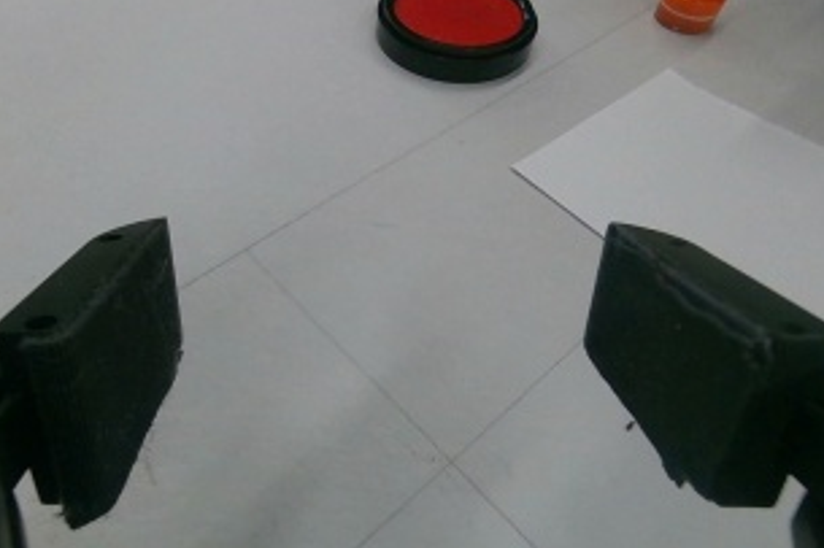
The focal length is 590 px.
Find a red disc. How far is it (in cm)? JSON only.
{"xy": [457, 17], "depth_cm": 24.9}
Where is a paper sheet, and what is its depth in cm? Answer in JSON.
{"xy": [674, 166], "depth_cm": 22.1}
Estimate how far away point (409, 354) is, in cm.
17.1
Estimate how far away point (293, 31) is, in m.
0.261
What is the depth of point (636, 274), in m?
0.094
